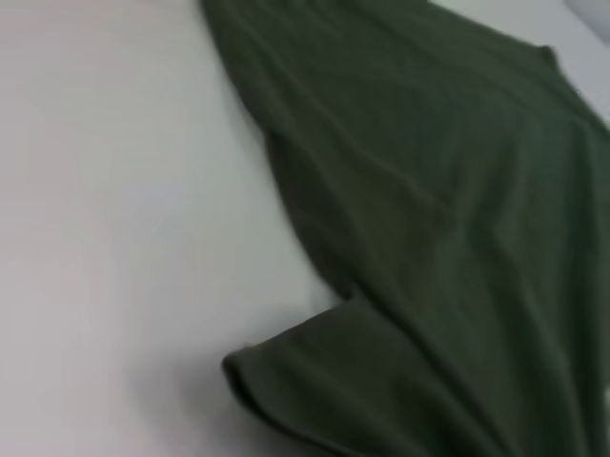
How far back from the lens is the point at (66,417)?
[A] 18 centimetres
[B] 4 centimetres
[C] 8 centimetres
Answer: A
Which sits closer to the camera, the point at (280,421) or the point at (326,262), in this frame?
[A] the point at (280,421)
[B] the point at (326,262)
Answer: A
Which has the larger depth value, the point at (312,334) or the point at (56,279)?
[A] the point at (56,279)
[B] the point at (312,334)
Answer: B
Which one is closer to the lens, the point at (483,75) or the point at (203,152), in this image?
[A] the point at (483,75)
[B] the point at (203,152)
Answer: B
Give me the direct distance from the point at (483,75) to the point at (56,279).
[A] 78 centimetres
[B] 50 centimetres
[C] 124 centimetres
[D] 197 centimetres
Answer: B
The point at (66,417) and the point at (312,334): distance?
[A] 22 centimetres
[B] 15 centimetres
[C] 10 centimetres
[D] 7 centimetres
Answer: C
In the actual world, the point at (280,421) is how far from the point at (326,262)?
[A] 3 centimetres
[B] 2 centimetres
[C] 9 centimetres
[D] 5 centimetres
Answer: C
